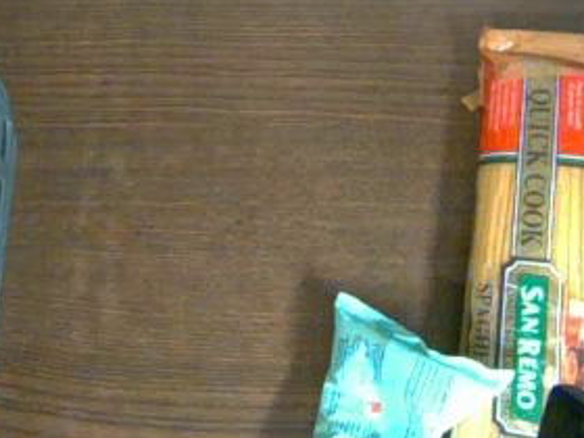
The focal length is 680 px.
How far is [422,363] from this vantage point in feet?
1.051

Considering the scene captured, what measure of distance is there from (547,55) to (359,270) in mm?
147

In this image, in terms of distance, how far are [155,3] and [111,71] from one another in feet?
0.162

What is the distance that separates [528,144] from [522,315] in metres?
0.085

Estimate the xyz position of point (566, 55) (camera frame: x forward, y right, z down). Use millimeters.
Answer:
(360, 138, -84)

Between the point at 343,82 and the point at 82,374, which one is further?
the point at 343,82

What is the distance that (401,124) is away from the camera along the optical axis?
1.257 feet

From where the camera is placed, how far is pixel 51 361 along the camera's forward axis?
354mm

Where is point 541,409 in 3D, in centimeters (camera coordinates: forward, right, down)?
(32.4, 11.1, 8.6)

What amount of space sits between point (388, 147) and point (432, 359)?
0.120 meters

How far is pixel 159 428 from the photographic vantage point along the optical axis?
351 mm

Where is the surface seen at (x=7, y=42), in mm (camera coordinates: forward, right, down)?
(383, -170, -105)

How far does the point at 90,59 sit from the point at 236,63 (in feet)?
0.282

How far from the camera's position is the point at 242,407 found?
355 mm

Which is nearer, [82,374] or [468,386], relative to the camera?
[468,386]

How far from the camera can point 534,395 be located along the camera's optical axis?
1.068 ft

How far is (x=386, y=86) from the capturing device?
38.6 cm

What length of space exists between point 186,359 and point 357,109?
16.6 centimetres

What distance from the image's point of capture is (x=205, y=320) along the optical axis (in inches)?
14.23

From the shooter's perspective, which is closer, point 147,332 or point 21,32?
point 147,332

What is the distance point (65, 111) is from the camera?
1.238ft

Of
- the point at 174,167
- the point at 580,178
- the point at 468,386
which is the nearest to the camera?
the point at 468,386

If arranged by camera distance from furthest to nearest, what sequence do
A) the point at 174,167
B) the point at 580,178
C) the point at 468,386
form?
the point at 174,167 → the point at 580,178 → the point at 468,386
